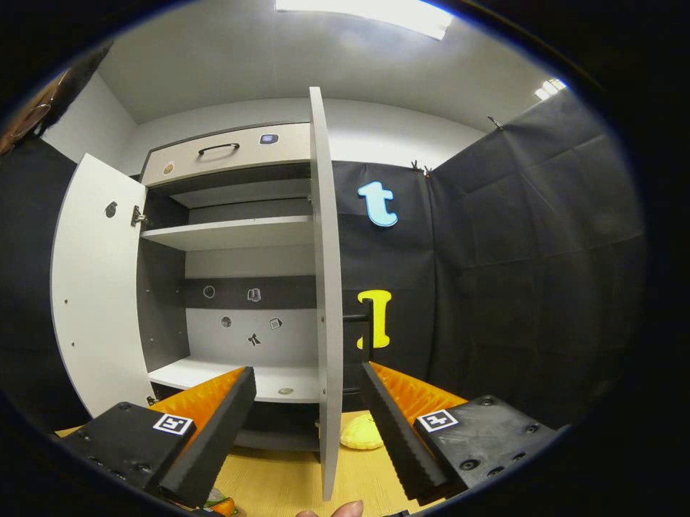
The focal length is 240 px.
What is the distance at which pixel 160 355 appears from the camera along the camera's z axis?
1.477 ft

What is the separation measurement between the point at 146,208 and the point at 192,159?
0.668 feet

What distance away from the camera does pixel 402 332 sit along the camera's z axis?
1070 mm

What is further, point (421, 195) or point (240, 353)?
point (421, 195)

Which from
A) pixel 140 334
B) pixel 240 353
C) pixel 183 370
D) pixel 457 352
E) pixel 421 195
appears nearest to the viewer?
pixel 140 334

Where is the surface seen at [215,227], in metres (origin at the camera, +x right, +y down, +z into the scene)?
(-0.298, -0.084, 0.474)

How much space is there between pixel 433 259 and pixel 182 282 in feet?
3.844

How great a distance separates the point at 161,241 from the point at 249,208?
336mm

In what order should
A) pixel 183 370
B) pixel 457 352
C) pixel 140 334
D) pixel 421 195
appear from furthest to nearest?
pixel 421 195 > pixel 457 352 > pixel 183 370 > pixel 140 334

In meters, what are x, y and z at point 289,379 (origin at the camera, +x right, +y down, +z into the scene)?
(-0.138, 0.376, 0.537)

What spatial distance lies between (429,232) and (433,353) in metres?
0.733

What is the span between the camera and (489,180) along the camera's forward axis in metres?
0.878

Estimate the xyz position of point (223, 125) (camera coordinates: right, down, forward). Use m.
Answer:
(-0.914, -1.257, 1.390)

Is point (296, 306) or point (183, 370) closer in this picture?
point (183, 370)

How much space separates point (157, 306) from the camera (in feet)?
1.605

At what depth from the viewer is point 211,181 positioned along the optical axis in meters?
0.516

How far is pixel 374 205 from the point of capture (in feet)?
3.887

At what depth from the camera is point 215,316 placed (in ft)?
2.246

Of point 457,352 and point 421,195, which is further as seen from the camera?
point 421,195

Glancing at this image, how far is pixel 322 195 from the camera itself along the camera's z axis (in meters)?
0.217

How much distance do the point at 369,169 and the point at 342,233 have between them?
1.709ft

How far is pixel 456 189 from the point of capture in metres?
1.101

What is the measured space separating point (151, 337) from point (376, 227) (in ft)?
3.558
